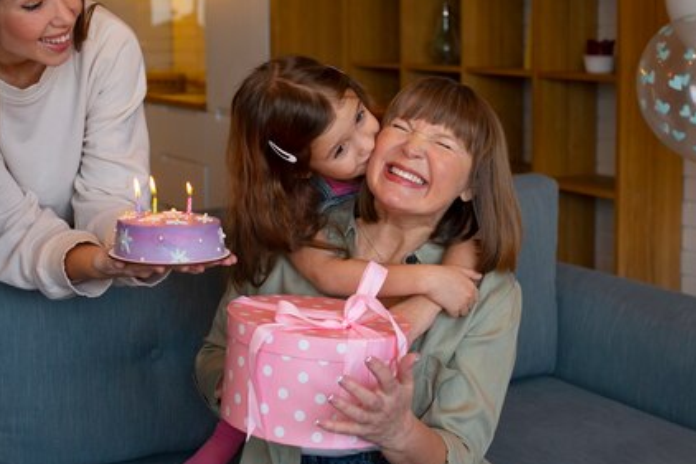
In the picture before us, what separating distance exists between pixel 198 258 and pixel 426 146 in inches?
14.2

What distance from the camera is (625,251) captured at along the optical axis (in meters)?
3.62

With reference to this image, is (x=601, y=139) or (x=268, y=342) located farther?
(x=601, y=139)

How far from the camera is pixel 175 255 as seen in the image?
5.25ft

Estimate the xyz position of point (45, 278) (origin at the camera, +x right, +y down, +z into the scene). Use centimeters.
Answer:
(-46, 7, 186)

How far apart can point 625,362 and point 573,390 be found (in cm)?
13

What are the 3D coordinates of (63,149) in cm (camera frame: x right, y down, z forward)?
(-47, -14, 200)

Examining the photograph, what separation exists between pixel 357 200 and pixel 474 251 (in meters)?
0.20

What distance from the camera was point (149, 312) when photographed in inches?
83.7

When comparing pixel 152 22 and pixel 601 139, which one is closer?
pixel 601 139

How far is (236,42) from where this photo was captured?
17.4 ft

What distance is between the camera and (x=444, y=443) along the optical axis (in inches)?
64.4

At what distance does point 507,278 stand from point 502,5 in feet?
8.53

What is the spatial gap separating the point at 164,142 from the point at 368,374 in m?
4.59

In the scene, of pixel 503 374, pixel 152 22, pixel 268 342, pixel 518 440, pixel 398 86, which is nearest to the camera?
pixel 268 342

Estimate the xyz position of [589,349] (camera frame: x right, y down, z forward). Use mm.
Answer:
(501, 243, 2577)

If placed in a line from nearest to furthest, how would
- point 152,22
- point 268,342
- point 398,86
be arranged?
point 268,342, point 398,86, point 152,22

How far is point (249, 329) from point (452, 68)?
9.51 feet

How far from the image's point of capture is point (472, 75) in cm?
429

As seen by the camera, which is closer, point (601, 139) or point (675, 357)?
point (675, 357)

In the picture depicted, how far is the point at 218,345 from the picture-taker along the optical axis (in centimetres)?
194

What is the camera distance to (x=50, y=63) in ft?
5.93

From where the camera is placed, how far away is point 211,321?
2194mm
